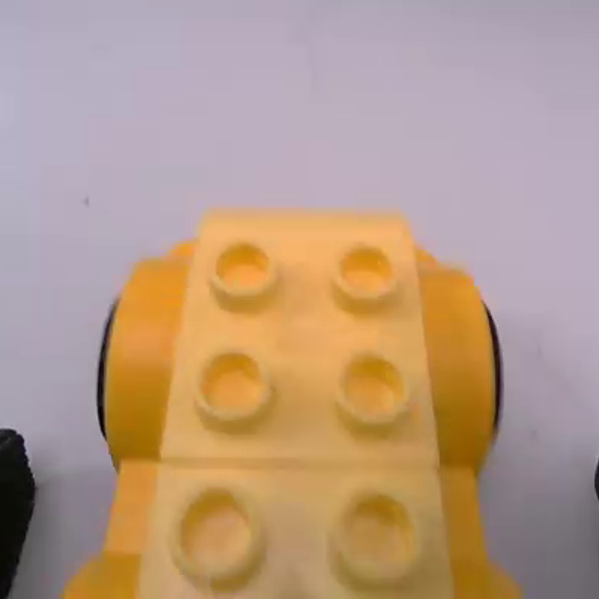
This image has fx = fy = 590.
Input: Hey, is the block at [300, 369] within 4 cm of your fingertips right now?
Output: yes
